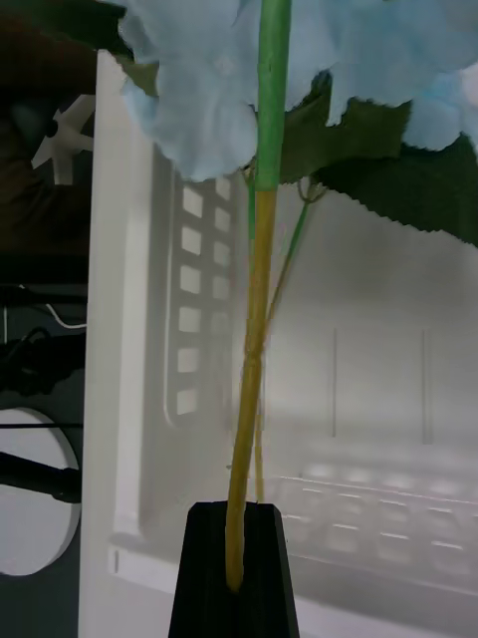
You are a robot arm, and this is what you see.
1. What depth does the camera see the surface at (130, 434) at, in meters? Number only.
0.209
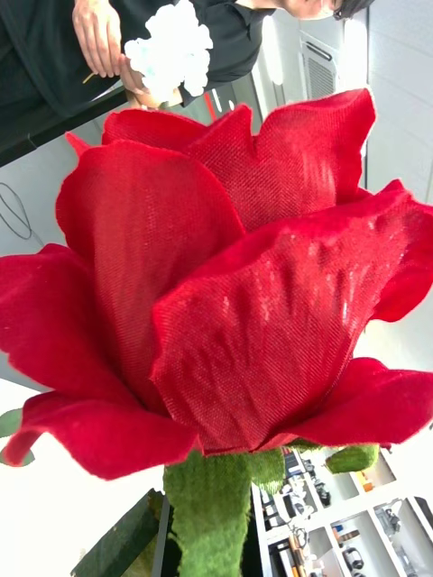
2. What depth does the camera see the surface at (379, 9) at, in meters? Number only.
2.785
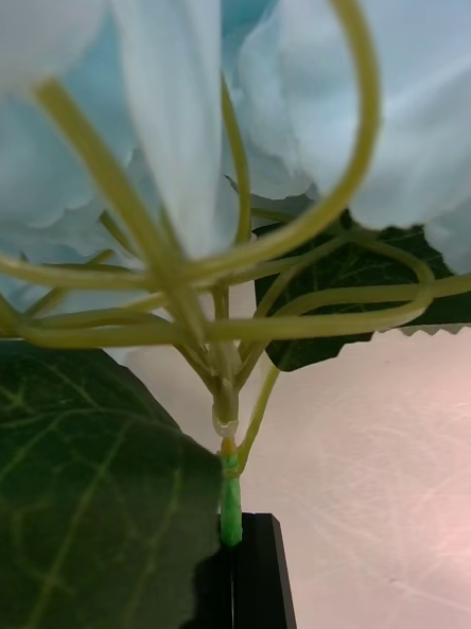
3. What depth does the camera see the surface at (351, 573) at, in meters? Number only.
0.125
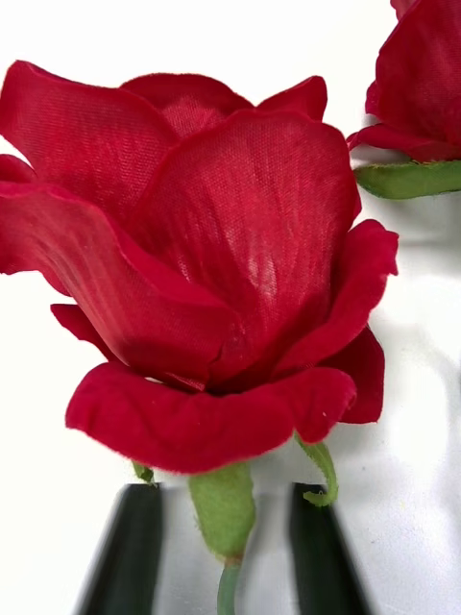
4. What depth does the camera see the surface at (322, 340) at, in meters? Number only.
0.064
